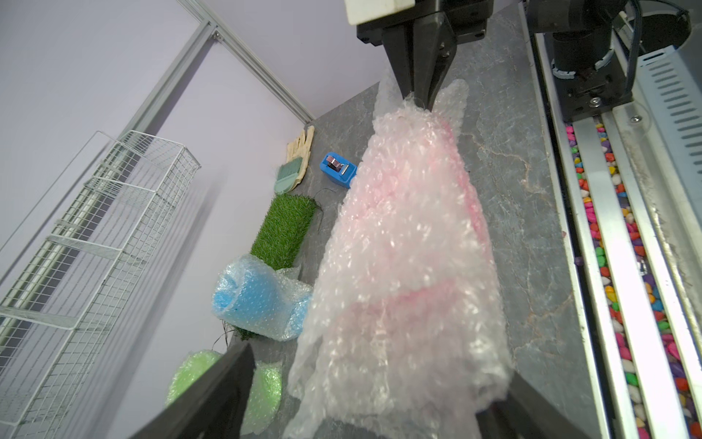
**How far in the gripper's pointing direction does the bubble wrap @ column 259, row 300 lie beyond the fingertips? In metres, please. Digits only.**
0.237

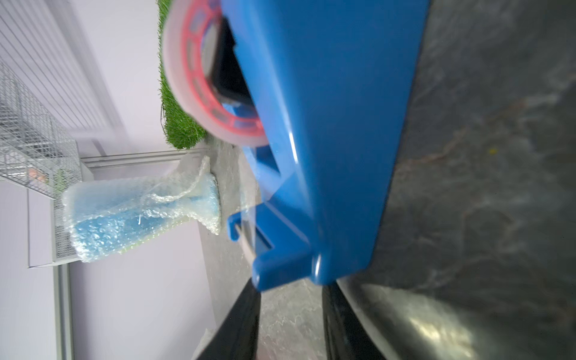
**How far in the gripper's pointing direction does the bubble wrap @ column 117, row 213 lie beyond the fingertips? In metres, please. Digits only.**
0.143

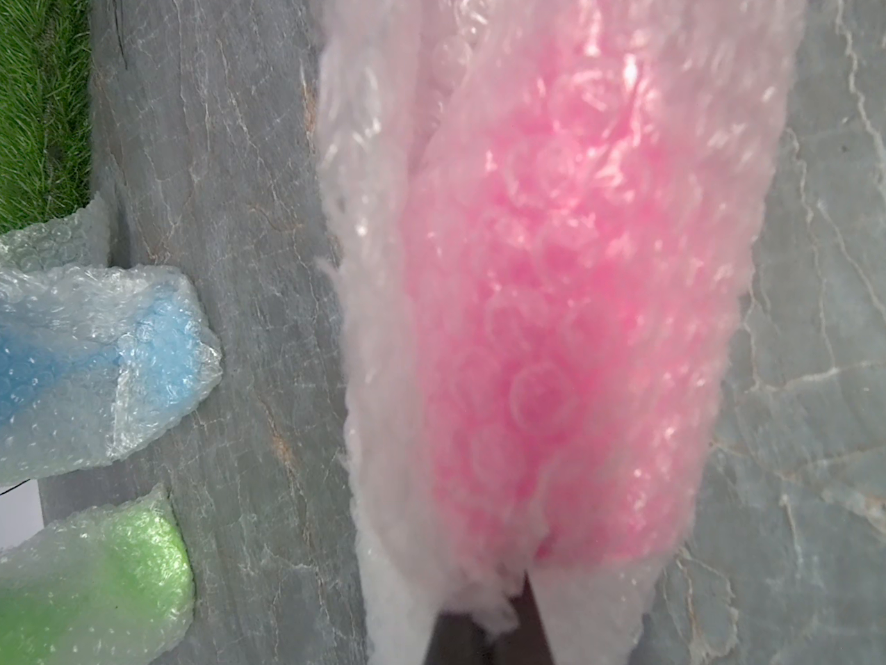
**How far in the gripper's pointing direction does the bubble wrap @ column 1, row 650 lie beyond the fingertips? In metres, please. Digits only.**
0.069

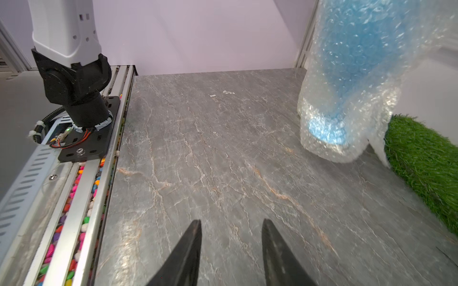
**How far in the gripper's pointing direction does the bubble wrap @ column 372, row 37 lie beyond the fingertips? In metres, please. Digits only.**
0.114

